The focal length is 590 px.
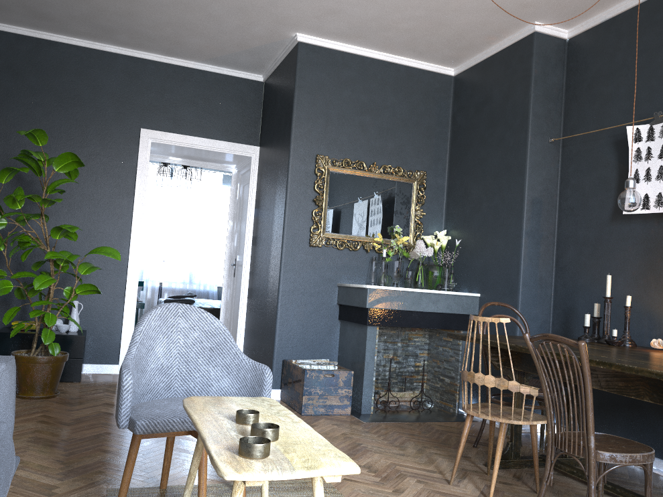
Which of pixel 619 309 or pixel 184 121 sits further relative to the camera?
pixel 184 121

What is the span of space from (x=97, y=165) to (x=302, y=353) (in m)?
2.56

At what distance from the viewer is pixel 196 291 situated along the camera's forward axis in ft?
33.2

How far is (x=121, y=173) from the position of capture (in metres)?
5.50

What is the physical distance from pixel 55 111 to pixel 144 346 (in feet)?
12.2

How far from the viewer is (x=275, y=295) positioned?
4.90m

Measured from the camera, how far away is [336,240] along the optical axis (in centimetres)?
498

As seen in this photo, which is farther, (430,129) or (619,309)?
(430,129)

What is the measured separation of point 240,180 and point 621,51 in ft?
13.4

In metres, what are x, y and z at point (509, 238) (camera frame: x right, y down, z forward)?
(1.35, -0.08, 4.50)

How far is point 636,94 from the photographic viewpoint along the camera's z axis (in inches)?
153

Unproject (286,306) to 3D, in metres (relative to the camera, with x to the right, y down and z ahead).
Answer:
(-0.37, 0.47, 4.84)

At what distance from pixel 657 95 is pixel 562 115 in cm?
83

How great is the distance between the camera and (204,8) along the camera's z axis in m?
4.59

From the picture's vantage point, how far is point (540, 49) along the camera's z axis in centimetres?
447

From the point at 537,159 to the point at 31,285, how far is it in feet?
12.4

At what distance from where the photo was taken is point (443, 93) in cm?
543

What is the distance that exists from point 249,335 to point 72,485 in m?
3.10

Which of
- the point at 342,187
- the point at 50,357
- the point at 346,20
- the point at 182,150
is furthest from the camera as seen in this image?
the point at 182,150

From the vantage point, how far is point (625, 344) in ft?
11.1

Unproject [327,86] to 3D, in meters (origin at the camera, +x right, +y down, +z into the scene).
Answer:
(-0.03, -1.37, 5.03)

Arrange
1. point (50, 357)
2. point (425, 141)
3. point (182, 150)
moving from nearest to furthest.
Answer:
point (50, 357) < point (425, 141) < point (182, 150)

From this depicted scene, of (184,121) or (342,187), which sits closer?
(342,187)
